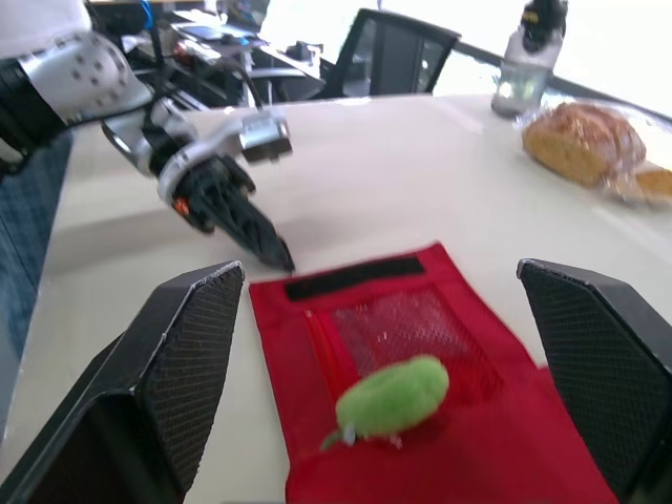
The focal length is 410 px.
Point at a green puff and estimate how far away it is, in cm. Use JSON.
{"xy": [402, 394], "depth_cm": 21.2}
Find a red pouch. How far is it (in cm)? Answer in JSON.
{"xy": [313, 352], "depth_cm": 28.0}
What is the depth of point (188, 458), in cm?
6.8
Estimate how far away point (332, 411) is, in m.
0.24
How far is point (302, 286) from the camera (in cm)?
33.4
